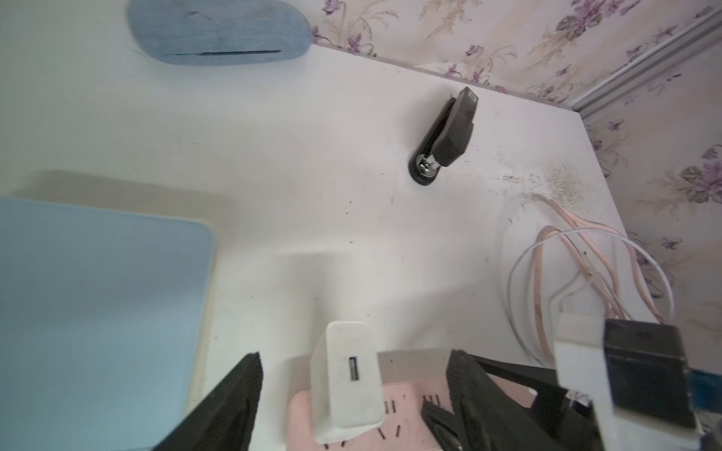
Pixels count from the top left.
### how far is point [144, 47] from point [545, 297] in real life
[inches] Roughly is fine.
Around 20 in.

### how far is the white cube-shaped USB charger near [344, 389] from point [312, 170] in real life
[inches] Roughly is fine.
Around 7 in.

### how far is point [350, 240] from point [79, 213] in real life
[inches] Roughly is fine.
Around 8 in.

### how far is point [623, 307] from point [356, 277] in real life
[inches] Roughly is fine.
Around 17 in.

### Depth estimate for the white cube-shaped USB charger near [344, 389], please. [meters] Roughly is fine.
Around 0.14 m.

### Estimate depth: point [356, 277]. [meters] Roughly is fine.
Depth: 0.24 m.

